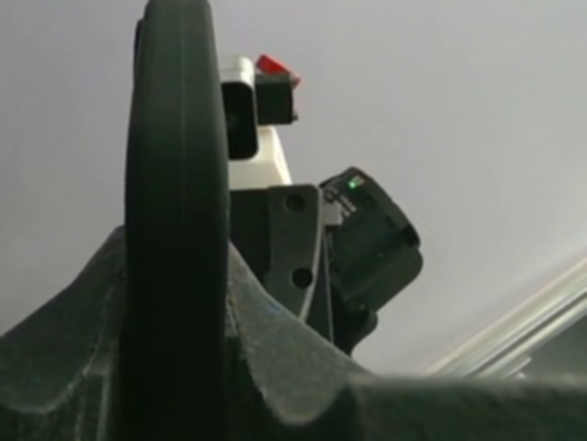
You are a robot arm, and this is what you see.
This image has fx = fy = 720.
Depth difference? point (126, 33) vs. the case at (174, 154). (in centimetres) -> 51.7 centimetres.
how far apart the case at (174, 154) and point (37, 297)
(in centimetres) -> 61.4 centimetres.
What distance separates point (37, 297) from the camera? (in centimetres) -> 66.0 centimetres.
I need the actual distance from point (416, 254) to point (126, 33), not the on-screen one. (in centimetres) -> 35.0 centimetres.
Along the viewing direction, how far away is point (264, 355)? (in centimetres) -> 8.6 centimetres.
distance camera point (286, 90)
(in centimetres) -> 29.6 centimetres.
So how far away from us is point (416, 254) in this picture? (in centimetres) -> 40.1 centimetres.
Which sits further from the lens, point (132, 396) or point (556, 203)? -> Point (556, 203).
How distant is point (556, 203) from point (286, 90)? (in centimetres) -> 66.7 centimetres.
